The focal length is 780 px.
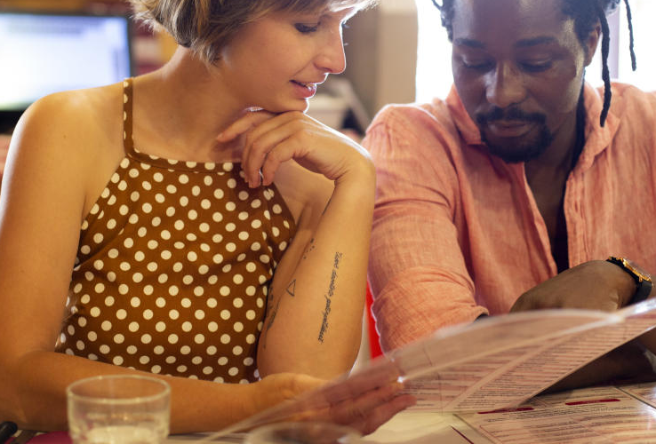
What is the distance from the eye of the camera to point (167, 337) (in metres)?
1.02

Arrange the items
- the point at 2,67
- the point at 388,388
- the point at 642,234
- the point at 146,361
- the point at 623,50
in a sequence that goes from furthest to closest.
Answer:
the point at 623,50
the point at 2,67
the point at 642,234
the point at 146,361
the point at 388,388

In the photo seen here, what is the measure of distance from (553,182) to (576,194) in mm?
48

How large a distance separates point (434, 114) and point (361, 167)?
30cm

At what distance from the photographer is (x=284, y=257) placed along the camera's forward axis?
1101 millimetres

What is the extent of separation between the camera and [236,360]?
42.1 inches

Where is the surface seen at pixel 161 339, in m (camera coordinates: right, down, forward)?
(-0.22, 0.15, 1.02)

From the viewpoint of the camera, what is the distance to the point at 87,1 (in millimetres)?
3052

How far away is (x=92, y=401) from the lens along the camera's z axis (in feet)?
1.91

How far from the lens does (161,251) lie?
3.38ft

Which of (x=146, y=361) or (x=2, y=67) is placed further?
(x=2, y=67)

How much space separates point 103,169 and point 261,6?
294 mm

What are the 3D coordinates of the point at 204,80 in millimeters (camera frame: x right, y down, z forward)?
(-169, -194, 1063)

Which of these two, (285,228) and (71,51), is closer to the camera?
(285,228)

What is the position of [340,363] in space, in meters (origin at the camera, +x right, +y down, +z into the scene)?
(0.01, 0.18, 0.97)

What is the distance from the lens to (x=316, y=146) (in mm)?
1044

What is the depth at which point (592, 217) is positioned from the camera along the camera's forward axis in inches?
49.5

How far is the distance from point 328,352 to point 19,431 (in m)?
0.36

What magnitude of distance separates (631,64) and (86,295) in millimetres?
975

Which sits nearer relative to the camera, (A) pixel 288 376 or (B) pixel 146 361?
(A) pixel 288 376

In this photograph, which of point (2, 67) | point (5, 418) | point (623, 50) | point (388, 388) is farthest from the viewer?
point (623, 50)

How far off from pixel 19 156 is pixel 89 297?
20 cm

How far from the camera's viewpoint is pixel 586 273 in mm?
942
